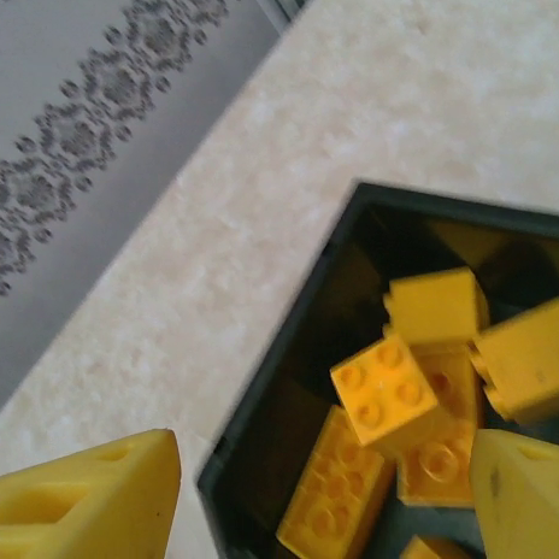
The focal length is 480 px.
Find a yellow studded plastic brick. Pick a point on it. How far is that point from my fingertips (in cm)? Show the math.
Where the fingertips would meet: pixel (325, 454), depth ≈ 9.3 cm
Yellow studded plastic brick: pixel (334, 510), depth ≈ 20.6 cm
Ahead = object depth - fingertip depth = 20.6 - 9.3 = 11.3 cm
Right of the fingertips ≈ 0.5 cm
Down from the fingertips ≈ 6.7 cm
Straight-line distance = √(ahead² + right² + down²) = √(11.3² + 0.5² + 6.7²) = 13.1 cm
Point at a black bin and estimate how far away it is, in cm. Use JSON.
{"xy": [529, 258], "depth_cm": 17.7}
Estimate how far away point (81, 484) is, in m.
0.07
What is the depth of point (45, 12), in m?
0.37
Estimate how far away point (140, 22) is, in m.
0.41
